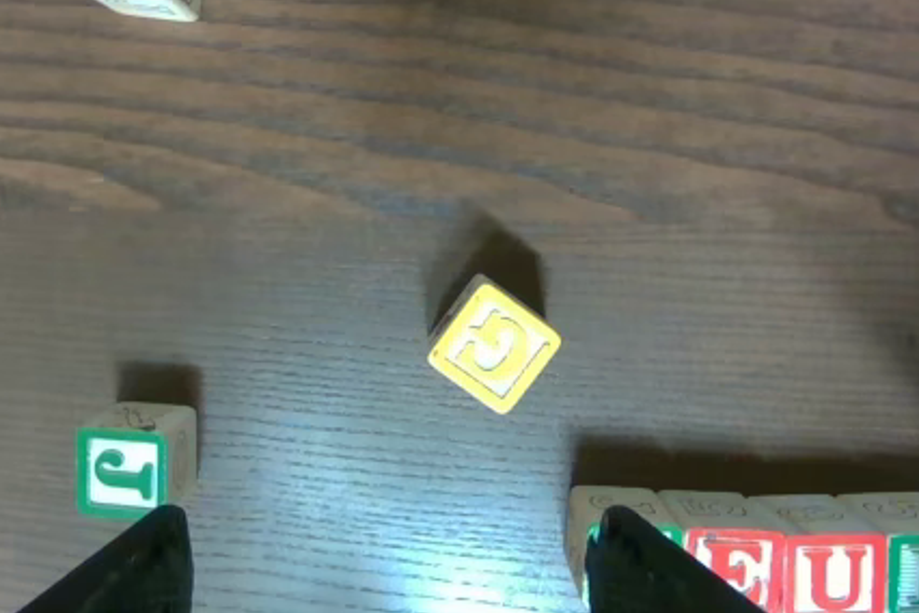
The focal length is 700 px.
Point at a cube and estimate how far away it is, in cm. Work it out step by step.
Position in the image: (136, 441)
Endpoints: (78, 459), (195, 459)
Apparent size = 195 - 78 = 117 px
True size ≈ 3.7 cm
Distance from the camera = focal length · true size / apparent size = 700 · 3.7 / 117 = 22.1 cm
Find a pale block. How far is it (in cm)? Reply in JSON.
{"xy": [736, 532], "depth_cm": 21.3}
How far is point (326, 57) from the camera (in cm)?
23.4
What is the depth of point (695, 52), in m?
0.225
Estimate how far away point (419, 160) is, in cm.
23.6
